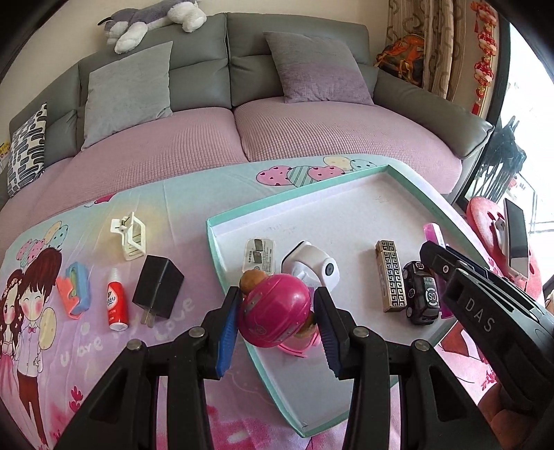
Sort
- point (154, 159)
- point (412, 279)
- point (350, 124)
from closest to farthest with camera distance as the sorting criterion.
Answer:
point (412, 279), point (154, 159), point (350, 124)

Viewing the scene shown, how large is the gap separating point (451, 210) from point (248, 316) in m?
0.395

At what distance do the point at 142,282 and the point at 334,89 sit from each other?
85.8 cm

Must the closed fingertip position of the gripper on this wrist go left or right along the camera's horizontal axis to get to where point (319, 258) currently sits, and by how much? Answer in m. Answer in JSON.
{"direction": "right", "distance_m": 0.033}

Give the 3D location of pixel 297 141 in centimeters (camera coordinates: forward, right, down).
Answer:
(44.5, 4.8, -22.0)

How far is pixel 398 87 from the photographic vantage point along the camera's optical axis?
28.44 inches

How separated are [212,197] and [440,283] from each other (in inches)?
11.44

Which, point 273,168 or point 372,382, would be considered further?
point 273,168

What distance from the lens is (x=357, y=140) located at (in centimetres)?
45.9

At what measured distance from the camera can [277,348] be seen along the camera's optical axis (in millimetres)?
168

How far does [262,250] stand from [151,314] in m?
0.124

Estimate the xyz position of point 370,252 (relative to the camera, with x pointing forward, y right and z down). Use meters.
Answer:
(0.228, 0.109, 0.016)

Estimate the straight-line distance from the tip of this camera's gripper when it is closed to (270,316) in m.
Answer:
0.039

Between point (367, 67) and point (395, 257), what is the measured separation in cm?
114.6

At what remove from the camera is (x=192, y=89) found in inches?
25.78

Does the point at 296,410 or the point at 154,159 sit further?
the point at 154,159

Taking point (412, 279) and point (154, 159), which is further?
point (154, 159)

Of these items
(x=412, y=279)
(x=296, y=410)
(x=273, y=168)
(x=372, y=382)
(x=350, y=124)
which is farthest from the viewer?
(x=350, y=124)

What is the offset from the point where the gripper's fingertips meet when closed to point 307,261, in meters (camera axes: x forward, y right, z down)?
(0.028, 0.024, -0.017)

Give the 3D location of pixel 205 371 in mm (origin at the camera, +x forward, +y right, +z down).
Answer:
(63, -26, 48)

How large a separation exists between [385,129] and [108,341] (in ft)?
2.500

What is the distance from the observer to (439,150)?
1.717 feet

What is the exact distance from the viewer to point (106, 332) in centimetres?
16.3

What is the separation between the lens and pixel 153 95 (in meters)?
0.545

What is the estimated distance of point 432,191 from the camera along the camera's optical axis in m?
0.325

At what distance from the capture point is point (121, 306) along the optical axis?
17.3cm

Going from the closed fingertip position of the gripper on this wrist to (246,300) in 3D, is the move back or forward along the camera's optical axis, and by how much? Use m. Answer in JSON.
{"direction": "back", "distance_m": 0.031}
